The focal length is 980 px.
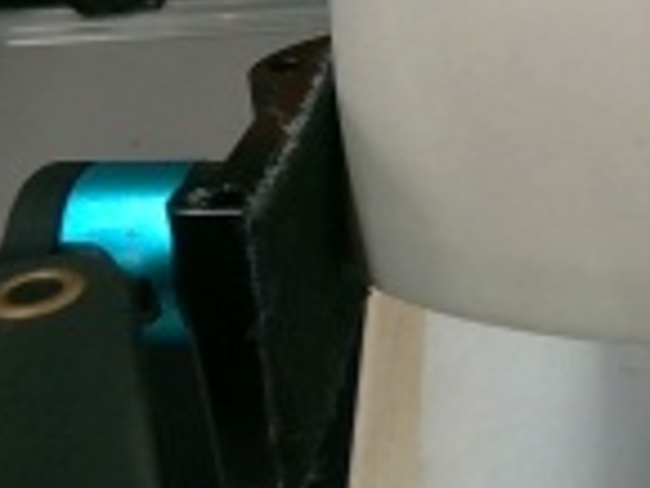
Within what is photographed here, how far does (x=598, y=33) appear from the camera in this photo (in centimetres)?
7.0

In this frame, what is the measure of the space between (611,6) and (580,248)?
0.064ft

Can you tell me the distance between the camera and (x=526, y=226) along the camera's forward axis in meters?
0.078

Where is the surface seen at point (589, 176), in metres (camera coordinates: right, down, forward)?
(0.020, -0.005, 0.074)

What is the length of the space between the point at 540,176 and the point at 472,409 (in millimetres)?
139

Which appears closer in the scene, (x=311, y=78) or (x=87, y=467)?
(x=87, y=467)

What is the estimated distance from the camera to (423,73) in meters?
0.079

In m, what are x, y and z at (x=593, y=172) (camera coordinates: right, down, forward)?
(0.021, -0.005, 0.073)

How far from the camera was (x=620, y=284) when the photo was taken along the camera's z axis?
76mm

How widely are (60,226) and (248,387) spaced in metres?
0.022

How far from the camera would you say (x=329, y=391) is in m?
0.095

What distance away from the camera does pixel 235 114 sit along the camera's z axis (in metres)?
1.348

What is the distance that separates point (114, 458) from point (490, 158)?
35 millimetres

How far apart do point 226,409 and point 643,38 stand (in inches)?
1.75

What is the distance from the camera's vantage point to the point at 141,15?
5.147ft

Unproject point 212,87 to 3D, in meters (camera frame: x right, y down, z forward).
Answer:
(-0.147, -0.217, 1.397)

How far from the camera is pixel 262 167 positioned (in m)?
0.082

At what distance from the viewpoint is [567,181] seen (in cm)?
7.5

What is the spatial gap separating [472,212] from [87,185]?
34mm
